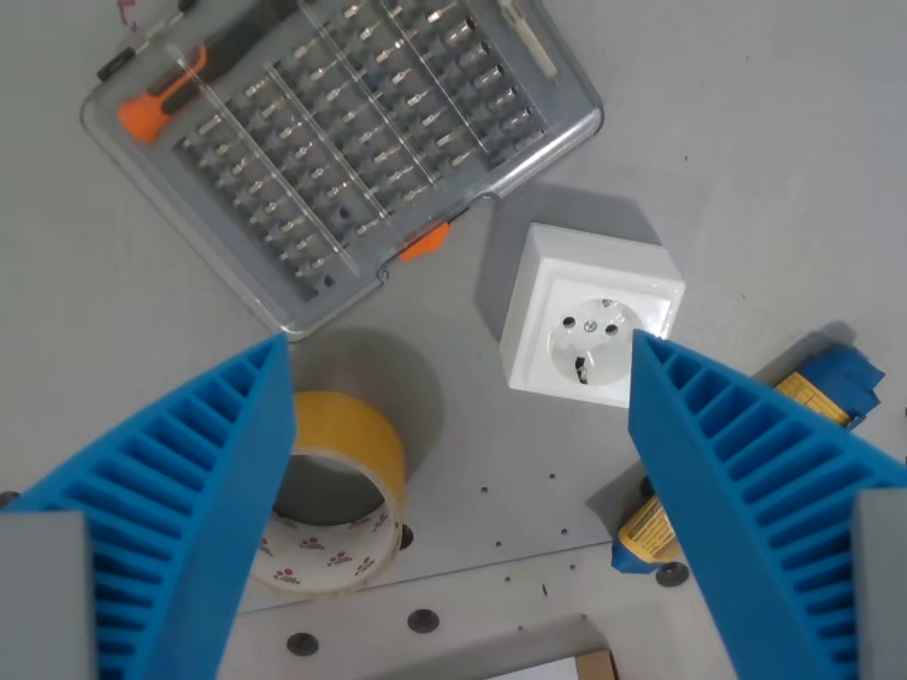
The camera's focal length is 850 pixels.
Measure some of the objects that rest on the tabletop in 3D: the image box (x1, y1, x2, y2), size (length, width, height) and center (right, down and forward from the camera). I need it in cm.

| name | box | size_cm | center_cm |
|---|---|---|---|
| white power socket | [500, 224, 686, 408] | [6.3, 6.1, 5.0] | [5.7, -1.3, 37.5] |
| yellow tape roll | [252, 391, 405, 596] | [8.9, 6.1, 5.1] | [-5.6, 7.6, 41.4] |

